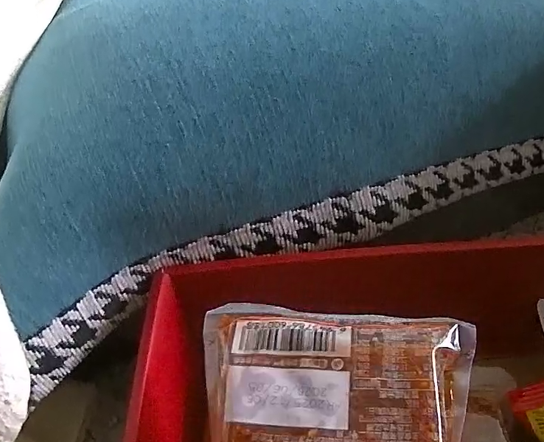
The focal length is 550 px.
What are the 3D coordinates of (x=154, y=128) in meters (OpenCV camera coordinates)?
(-0.044, -0.036, 0.203)

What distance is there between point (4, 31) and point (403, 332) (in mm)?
234

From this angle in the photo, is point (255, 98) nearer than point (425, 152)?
Yes

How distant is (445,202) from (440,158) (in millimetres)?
24

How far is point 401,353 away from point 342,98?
4.47 inches

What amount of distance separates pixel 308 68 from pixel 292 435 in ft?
0.464

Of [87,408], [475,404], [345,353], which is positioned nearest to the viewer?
[345,353]

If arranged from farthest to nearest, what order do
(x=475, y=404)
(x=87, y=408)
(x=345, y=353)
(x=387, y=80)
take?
(x=87, y=408), (x=387, y=80), (x=475, y=404), (x=345, y=353)

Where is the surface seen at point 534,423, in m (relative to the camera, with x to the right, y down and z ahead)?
(0.101, 0.076, 0.184)

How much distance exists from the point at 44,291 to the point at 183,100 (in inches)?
3.49

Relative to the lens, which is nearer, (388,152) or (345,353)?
(345,353)

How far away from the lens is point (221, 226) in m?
0.223

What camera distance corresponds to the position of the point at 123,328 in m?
0.240

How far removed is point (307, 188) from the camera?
0.744ft

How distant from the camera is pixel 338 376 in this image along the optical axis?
0.146m

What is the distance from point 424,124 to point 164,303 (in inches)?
5.29

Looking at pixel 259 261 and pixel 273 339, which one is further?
pixel 259 261

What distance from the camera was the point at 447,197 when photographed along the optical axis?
25.5cm

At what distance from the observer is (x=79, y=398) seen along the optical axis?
0.250 m

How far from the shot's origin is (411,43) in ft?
0.738

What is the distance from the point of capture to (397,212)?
242mm

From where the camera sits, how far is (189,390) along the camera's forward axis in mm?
223

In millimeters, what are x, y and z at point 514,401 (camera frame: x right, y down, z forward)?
(98, 71, 197)
